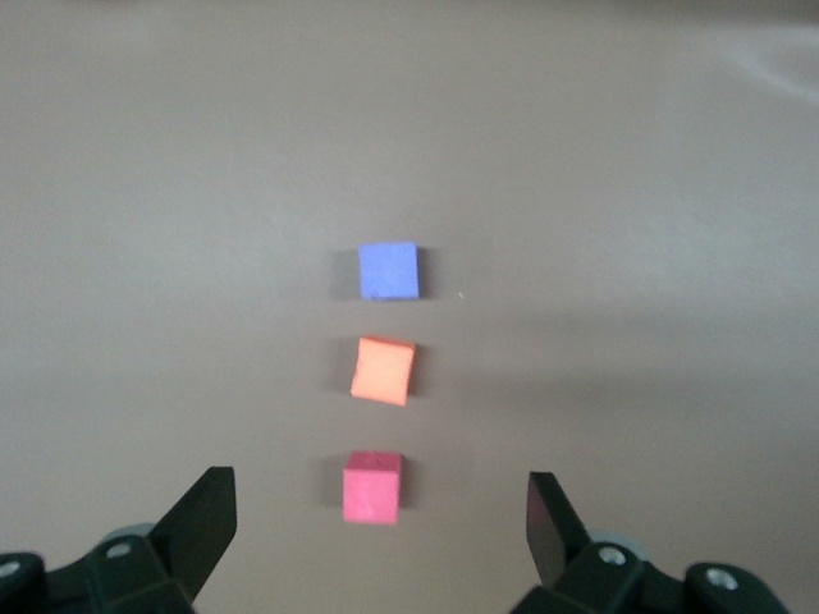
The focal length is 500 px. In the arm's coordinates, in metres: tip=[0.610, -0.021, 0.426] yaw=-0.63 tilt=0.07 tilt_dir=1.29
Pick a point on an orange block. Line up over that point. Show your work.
Orange block: pixel (381, 370)
Going straight down, the gripper lands at: (414, 359)
Error right in the picture ≈ -0.037 m
Error up in the picture ≈ -0.011 m
Picture right, in the arm's axes = (cos(yaw), sin(yaw)) = (cos(-0.63), sin(-0.63)) = (0.808, -0.589)
Picture up, in the arm's axes = (-sin(yaw), cos(yaw)) = (0.589, 0.808)
Move = error right · picture right + error up · picture up = -0.037 · (0.808, -0.589) + (-0.011) · (0.589, 0.808) = (-0.036, 0.013) m
Target = tip + move = (0.610, -0.021) + (-0.036, 0.013) = (0.574, -0.008) m
Length of the move = √((-0.036)² + 0.013²) = 0.038 m
Lined up already (within 0.02 m)? 0.038 ≥ 0.02, so no
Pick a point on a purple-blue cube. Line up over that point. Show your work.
Purple-blue cube: pixel (387, 270)
Going straight down, the gripper lands at: (414, 359)
Error right in the picture ≈ -0.026 m
Error up in the picture ≈ 0.100 m
Picture right, in the arm's axes = (cos(yaw), sin(yaw)) = (cos(-0.63), sin(-0.63)) = (0.808, -0.589)
Picture up, in the arm's axes = (-sin(yaw), cos(yaw)) = (0.589, 0.808)
Move = error right · picture right + error up · picture up = -0.026 · (0.808, -0.589) + 0.100 · (0.589, 0.808) = (0.038, 0.096) m
Target = tip + move = (0.610, -0.021) + (0.038, 0.096) = (0.648, 0.075) m
Length of the move = √(0.038² + 0.096²) = 0.103 m
Lined up already (within 0.02 m)? 0.103 ≥ 0.02, so no
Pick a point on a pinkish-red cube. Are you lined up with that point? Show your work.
Pinkish-red cube: pixel (371, 489)
Going straight down, the gripper lands at: (414, 359)
Error right in the picture ≈ -0.049 m
Error up in the picture ≈ -0.141 m
Picture right, in the arm's axes = (cos(yaw), sin(yaw)) = (cos(-0.63), sin(-0.63)) = (0.808, -0.589)
Picture up, in the arm's axes = (-sin(yaw), cos(yaw)) = (0.589, 0.808)
Move = error right · picture right + error up · picture up = -0.049 · (0.808, -0.589) + (-0.141) · (0.589, 0.808) = (-0.123, -0.085) m
Target = tip + move = (0.610, -0.021) + (-0.123, -0.085) = (0.487, -0.106) m
Length of the move = √((-0.123)² + (-0.085)²) = 0.150 m
Lined up (within 0.02 m)? 0.150 ≥ 0.02, so no
